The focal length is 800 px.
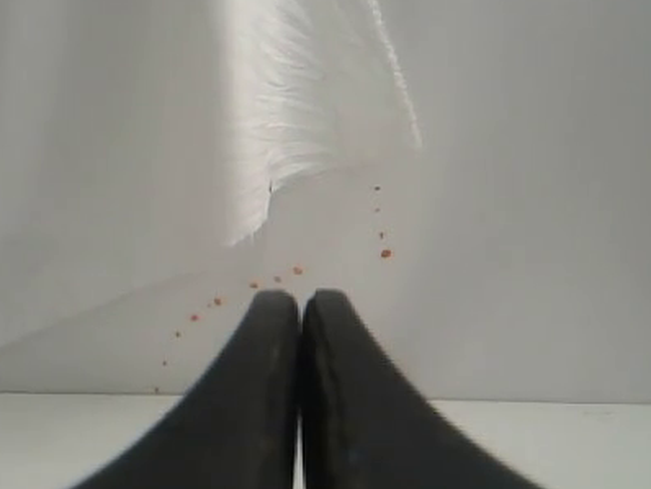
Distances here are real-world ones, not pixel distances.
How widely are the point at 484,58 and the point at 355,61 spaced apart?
0.327ft

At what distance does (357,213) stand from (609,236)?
0.203 metres

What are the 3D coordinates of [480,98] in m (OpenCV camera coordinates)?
(0.122, -0.115, 0.634)

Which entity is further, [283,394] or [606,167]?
[606,167]

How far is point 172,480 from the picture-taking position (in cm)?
6.8

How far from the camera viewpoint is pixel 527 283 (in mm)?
694

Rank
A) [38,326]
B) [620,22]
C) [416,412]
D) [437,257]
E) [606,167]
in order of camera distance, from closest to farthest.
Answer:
1. [416,412]
2. [620,22]
3. [606,167]
4. [437,257]
5. [38,326]

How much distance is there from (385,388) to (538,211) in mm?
603

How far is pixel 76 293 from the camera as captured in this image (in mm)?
738

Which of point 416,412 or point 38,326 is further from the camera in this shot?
point 38,326

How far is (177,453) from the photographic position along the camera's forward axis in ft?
0.242

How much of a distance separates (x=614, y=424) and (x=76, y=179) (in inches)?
19.53

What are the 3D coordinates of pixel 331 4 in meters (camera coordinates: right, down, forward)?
(0.005, -0.187, 0.615)

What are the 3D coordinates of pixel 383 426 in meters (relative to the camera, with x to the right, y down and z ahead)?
(0.006, 0.017, 0.080)

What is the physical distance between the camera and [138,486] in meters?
0.067

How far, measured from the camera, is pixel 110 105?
2.174 feet

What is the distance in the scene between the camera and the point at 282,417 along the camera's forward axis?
0.084 m

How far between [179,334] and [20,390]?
0.578 ft

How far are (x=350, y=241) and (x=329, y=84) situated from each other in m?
0.139

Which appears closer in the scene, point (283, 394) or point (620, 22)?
point (283, 394)

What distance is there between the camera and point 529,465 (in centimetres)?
64.9

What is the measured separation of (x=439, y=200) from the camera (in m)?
0.672

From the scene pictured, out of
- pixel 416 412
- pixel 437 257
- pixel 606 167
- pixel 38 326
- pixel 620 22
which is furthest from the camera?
pixel 38 326
